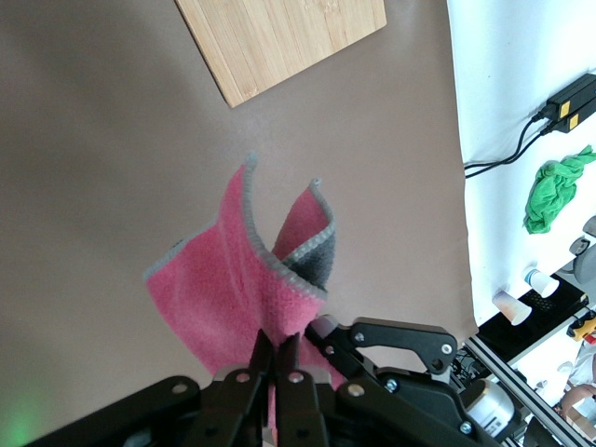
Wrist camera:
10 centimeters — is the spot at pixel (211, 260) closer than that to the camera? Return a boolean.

False

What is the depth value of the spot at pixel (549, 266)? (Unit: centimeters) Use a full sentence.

Relative to the camera, the spot at pixel (549, 266) sits at a depth of 116.1 centimeters.

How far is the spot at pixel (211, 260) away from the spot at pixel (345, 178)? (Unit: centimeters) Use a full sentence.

The spot at pixel (211, 260) and the spot at pixel (345, 178) sit about 45.4 centimeters from each other.

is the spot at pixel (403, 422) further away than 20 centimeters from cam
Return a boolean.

False

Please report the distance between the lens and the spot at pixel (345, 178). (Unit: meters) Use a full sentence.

From where the picture was taken, the spot at pixel (345, 178) is about 0.604 meters away.

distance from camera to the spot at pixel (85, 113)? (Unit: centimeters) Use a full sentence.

Seen from the camera, the spot at pixel (85, 113) lies at a depth of 39.7 centimeters.

